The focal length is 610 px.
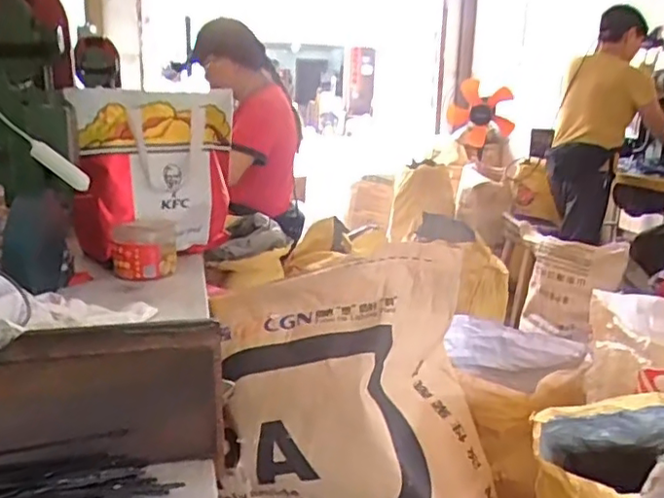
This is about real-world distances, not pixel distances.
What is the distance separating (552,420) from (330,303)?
341mm

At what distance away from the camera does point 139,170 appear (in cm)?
98.2

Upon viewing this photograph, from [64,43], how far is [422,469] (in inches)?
30.67

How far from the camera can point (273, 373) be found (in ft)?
2.793

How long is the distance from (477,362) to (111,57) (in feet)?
4.178

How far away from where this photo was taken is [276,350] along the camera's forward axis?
887 mm

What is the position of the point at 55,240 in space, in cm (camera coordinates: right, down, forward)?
(-39.8, -1.2, 88.2)

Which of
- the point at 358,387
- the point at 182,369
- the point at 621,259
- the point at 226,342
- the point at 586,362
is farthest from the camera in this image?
the point at 621,259

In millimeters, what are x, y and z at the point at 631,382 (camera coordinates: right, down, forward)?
(518, 232, 1060)

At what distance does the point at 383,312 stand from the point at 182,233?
40.2 cm

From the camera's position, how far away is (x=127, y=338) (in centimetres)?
49.2

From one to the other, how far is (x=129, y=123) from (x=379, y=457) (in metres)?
0.636

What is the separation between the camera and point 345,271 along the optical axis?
85.7 centimetres

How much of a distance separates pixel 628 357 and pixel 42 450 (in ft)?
3.168

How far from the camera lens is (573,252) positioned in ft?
8.121

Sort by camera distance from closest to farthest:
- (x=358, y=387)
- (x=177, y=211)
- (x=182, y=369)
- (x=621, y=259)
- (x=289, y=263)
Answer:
1. (x=182, y=369)
2. (x=358, y=387)
3. (x=177, y=211)
4. (x=289, y=263)
5. (x=621, y=259)

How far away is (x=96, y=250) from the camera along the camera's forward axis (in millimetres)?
1028

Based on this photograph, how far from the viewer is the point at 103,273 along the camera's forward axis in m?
0.984

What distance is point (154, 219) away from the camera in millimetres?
1005

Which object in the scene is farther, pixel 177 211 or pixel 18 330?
pixel 177 211

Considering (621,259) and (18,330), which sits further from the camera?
(621,259)

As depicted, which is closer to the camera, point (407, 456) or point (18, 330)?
point (18, 330)

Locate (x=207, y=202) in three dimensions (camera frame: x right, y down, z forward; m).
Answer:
(-0.216, -0.080, 1.064)
